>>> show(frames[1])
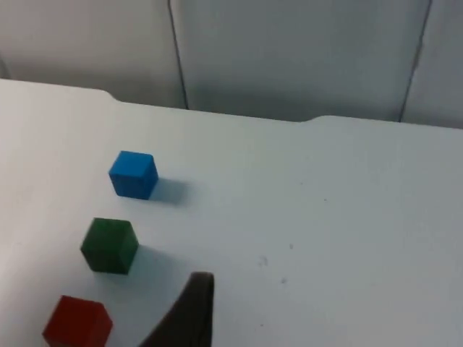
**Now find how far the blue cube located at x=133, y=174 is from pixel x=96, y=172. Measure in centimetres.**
About 10.7cm.

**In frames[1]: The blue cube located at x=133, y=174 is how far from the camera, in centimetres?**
About 62.0cm.

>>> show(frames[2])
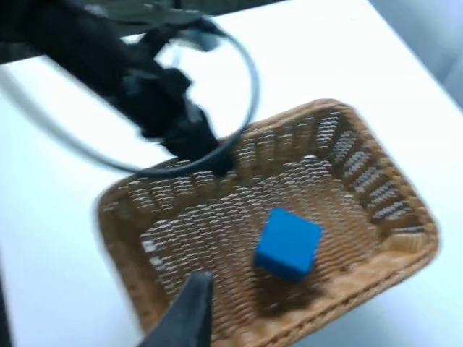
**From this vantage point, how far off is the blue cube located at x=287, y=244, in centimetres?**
About 46.7cm.

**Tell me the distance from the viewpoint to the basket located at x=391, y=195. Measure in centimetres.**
About 50.4cm.

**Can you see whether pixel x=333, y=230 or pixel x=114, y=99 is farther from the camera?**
Pixel x=333, y=230.

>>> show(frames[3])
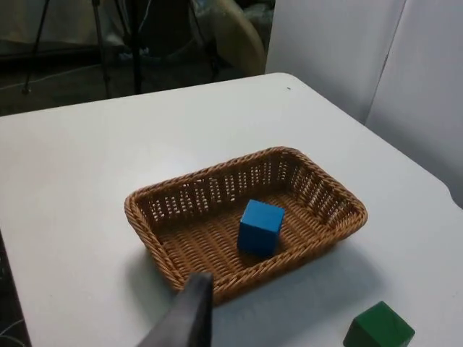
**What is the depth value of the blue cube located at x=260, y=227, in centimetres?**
About 56.4cm.

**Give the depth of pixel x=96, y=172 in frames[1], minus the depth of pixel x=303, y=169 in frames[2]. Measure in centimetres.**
10.3cm.

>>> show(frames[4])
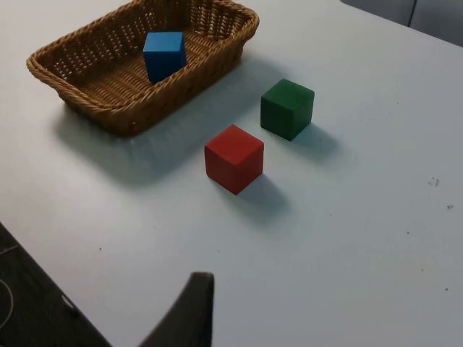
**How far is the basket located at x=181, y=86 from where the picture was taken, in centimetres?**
About 57.8cm.

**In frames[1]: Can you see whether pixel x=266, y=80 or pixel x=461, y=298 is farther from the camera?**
Pixel x=266, y=80.

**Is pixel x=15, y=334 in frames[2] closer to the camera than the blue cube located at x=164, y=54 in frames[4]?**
Yes.

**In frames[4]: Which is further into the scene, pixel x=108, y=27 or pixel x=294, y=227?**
Pixel x=108, y=27.

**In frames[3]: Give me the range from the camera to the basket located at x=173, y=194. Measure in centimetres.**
About 61.7cm.

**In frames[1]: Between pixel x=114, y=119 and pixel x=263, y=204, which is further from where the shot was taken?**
Pixel x=114, y=119.

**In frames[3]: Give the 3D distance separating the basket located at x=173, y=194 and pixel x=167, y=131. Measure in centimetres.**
About 24.4cm.

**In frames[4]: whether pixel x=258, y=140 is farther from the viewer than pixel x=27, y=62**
No.

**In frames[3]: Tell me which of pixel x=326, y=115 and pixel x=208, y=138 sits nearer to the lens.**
Pixel x=208, y=138.

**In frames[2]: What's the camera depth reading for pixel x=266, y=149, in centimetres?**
About 53.6cm.

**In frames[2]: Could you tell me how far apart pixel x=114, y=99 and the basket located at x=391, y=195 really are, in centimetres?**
About 32.4cm.

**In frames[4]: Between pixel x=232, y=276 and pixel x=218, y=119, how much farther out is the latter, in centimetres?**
About 16.2cm.

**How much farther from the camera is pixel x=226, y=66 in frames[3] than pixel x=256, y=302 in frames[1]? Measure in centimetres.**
201.2cm.

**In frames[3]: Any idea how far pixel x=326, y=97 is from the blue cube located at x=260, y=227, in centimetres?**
About 62.3cm.

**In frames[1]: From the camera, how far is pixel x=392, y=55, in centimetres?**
About 71.8cm.

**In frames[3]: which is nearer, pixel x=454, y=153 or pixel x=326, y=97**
Pixel x=454, y=153.

